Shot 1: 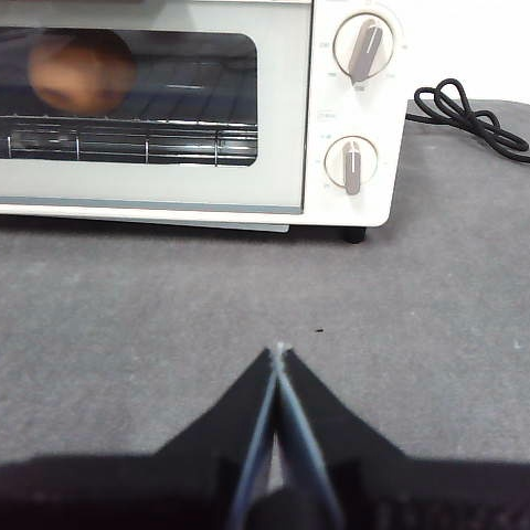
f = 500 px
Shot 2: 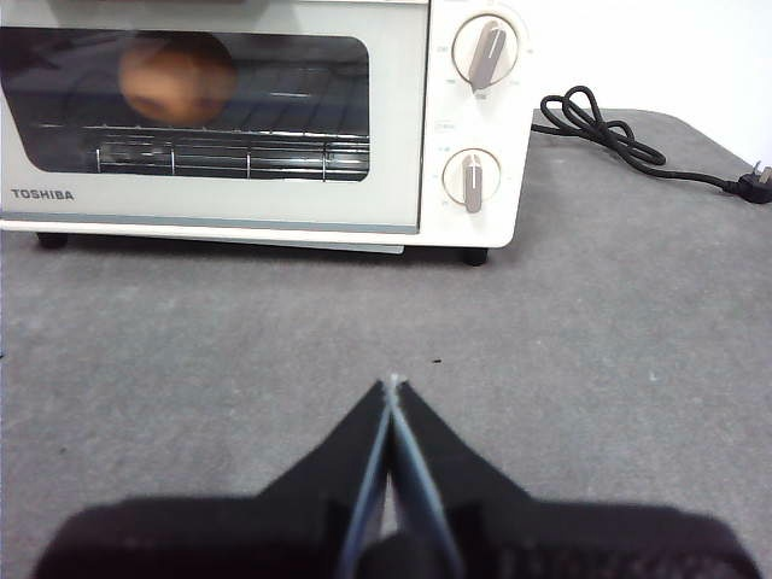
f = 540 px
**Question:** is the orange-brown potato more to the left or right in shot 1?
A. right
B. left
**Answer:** B

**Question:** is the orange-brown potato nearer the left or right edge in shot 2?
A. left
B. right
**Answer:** A

